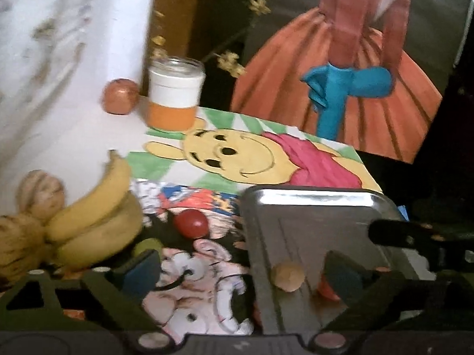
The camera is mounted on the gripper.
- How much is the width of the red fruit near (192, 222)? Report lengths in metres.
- Approximately 0.031m.
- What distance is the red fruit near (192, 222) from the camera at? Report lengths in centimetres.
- Approximately 27.0cm.
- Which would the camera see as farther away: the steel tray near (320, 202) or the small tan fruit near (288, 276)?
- The steel tray.
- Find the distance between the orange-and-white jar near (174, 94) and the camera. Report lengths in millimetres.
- Approximately 422mm.
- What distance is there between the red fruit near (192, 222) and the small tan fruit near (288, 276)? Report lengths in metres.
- Approximately 0.099m.
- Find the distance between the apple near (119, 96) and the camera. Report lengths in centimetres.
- Approximately 44.9cm.
